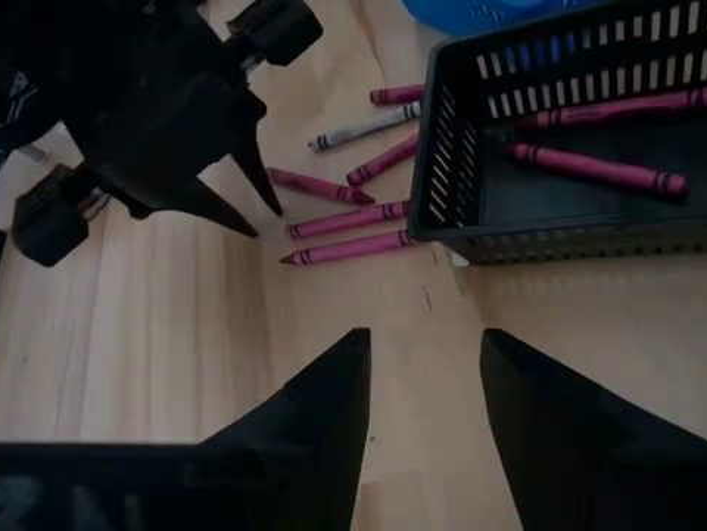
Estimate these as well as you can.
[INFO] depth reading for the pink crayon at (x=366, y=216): 269 mm.
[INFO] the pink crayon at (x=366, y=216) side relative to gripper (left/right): Left.
